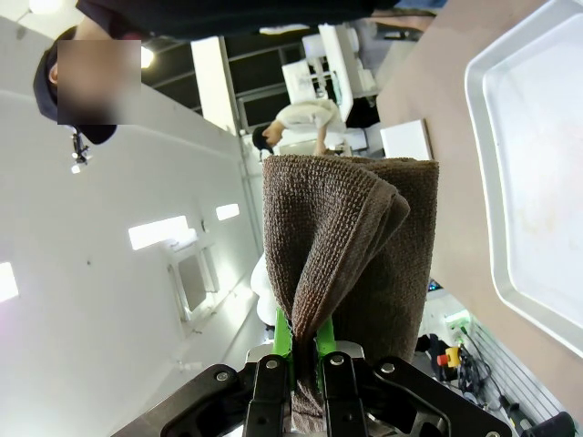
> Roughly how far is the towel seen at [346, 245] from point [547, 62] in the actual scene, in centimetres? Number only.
35.4
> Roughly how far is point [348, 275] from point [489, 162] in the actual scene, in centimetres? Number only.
41.8
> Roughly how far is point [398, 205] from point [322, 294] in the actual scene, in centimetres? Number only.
4.5
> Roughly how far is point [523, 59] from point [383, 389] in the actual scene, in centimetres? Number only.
41.4
